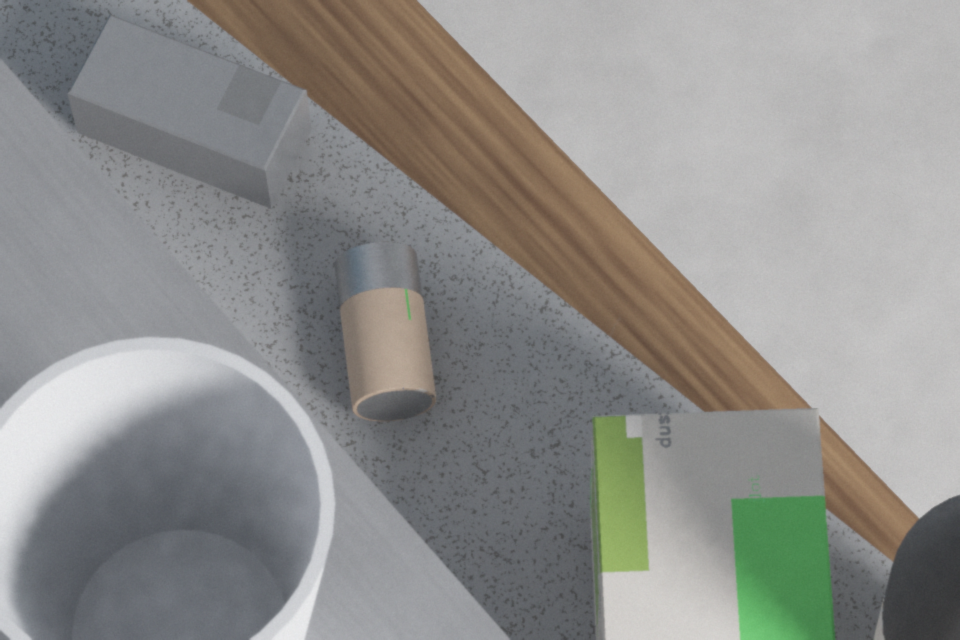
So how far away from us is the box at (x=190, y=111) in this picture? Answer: It's roughly 119.1 centimeters from the lens.
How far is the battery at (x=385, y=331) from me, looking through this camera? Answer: Maybe 116.4 centimeters.
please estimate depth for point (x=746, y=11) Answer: Depth: 196.9 centimeters.
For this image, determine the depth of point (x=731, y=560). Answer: I'd say 107.7 centimeters.
